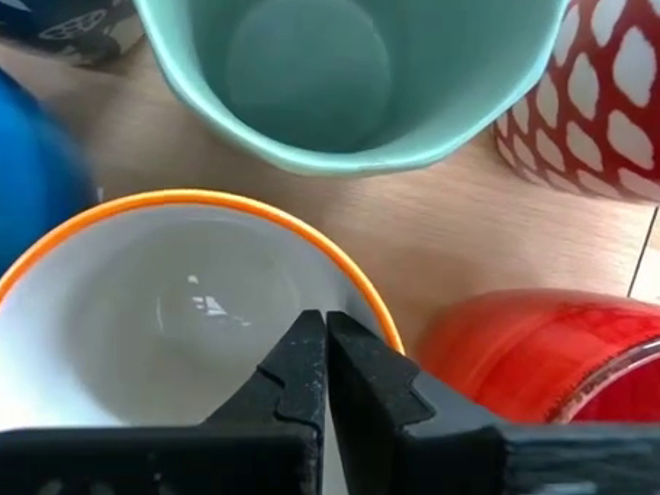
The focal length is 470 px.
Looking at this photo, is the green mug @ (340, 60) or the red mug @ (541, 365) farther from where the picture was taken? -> The green mug.
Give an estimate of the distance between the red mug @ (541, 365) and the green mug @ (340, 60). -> 13.1 centimetres.
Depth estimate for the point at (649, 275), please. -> 21.5 centimetres.
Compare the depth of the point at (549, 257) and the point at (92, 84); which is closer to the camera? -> The point at (92, 84).
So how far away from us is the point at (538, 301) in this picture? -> 14.4 centimetres.
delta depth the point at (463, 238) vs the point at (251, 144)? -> 11.1 centimetres.
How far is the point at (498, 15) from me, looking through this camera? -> 11.8 centimetres.
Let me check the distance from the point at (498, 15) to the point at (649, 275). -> 15.3 centimetres.
